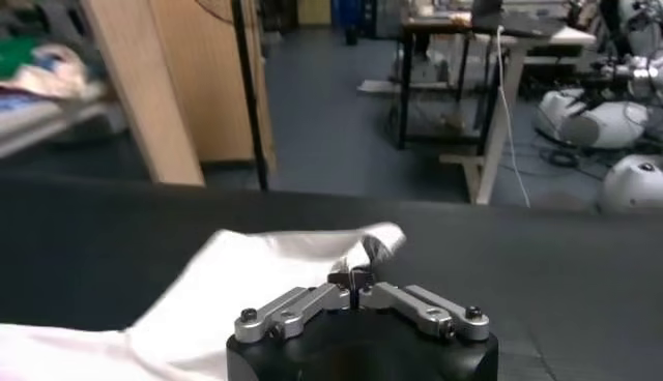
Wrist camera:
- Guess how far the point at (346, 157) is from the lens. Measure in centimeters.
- 217.6 cm
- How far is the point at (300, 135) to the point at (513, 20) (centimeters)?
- 156.3 cm
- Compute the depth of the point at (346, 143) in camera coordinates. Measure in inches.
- 92.4 in
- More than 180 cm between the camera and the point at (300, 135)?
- yes
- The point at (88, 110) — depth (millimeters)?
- 812 mm
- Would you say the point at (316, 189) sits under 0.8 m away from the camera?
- no
